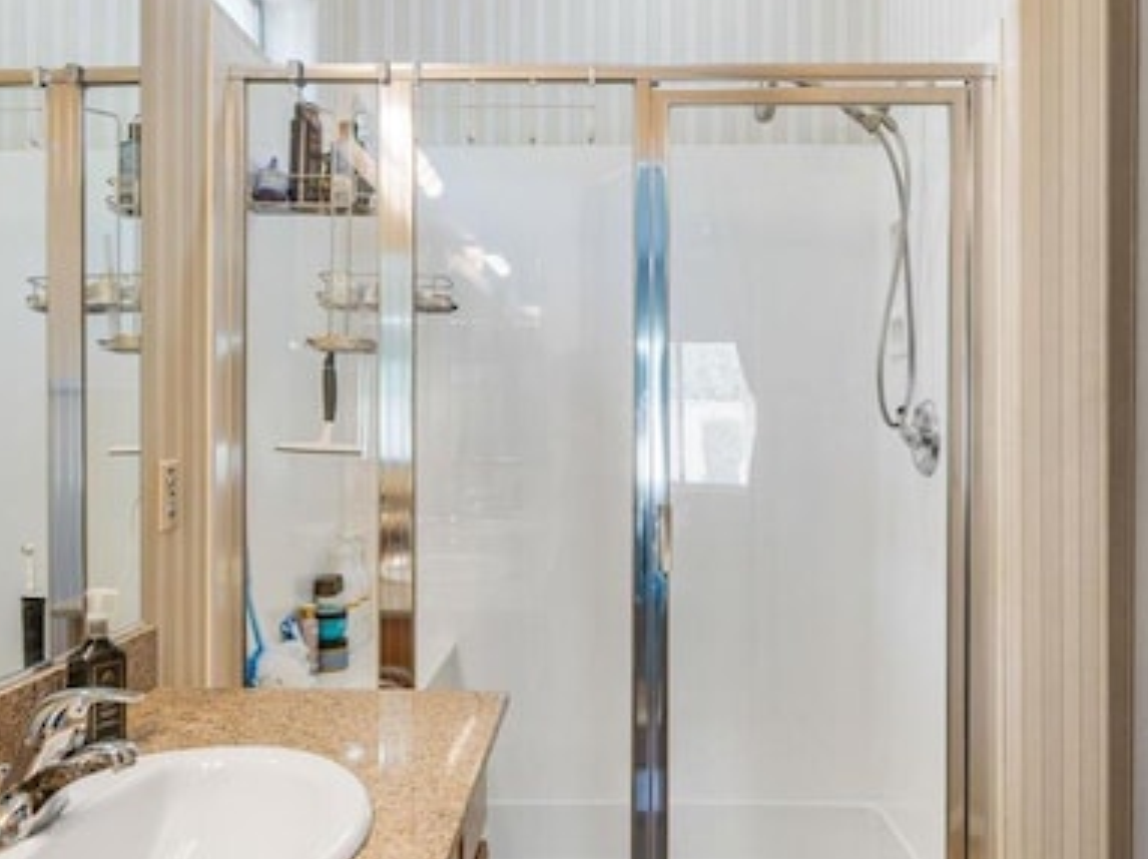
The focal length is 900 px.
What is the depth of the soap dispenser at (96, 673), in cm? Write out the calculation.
Endpoints: (96, 590), (96, 741)
Actual size ≈ 20.6 cm
Apparent size = 741 - 590 = 151 px
Distance from the camera = focal length · actual size / apparent size = 900 · 20.6 / 151 = 122.8 cm
